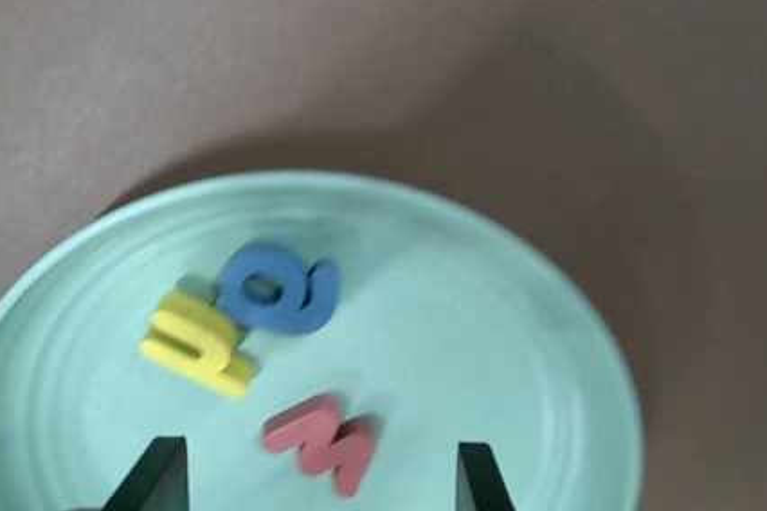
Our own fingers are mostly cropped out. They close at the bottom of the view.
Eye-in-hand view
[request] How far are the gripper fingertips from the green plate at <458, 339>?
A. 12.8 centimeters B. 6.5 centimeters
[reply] B
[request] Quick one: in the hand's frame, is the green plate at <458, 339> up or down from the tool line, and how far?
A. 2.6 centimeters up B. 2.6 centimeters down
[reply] A
